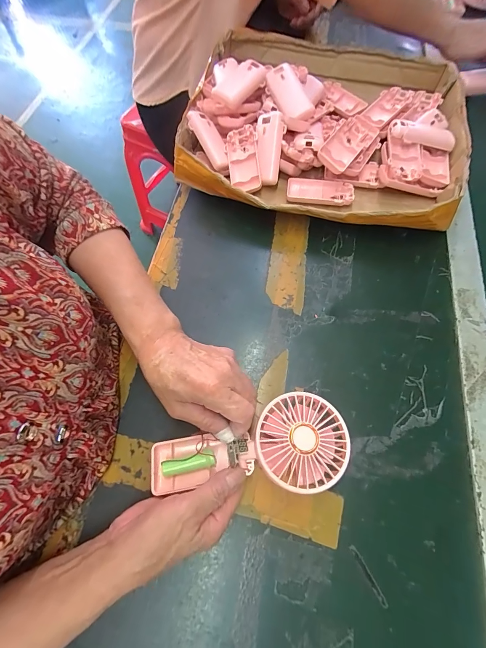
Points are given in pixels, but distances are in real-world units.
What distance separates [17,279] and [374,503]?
0.361 metres

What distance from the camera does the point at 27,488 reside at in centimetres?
22.4

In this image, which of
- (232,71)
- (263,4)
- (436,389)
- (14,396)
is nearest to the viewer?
(14,396)

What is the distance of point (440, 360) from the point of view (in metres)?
0.358

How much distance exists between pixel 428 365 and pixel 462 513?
5.80 inches

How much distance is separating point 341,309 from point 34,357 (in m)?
0.321

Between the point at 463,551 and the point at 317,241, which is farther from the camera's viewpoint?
the point at 317,241

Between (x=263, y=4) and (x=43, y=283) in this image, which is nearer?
(x=43, y=283)

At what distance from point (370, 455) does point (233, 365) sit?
0.175m

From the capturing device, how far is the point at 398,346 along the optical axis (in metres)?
0.367

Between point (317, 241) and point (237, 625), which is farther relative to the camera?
point (317, 241)

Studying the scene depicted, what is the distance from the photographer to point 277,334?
0.376 meters

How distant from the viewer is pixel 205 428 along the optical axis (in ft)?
0.941

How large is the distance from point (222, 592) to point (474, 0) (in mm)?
1262

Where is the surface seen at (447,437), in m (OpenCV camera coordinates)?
(0.219, 0.120, 0.326)

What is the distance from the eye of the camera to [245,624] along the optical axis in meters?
0.272

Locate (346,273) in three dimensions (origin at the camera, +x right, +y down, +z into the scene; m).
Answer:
(0.141, -0.069, 0.411)

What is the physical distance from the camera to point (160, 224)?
1.289 metres

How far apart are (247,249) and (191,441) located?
0.861ft

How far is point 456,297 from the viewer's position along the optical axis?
0.388 metres

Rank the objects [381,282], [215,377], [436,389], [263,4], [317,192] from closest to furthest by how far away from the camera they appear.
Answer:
[215,377], [436,389], [381,282], [317,192], [263,4]

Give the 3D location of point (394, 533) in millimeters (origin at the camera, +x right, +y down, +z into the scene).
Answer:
(145, 199, 296)

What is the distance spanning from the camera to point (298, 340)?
14.71 inches
